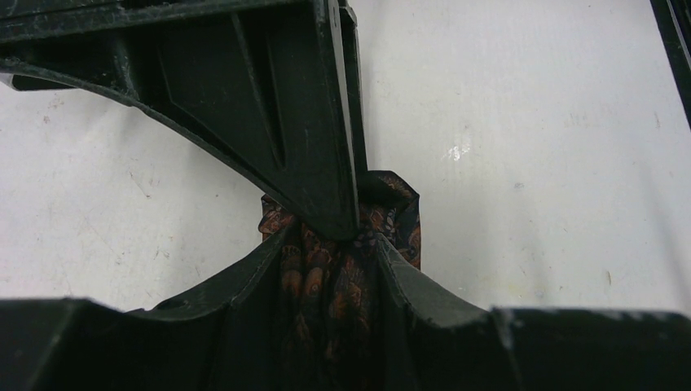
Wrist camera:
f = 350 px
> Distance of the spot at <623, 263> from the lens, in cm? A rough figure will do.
16 cm
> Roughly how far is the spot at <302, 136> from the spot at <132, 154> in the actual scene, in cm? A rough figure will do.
14 cm
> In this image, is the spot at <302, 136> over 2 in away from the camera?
yes
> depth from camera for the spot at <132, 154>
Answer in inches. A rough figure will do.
8 in
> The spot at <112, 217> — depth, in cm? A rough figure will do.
19 cm
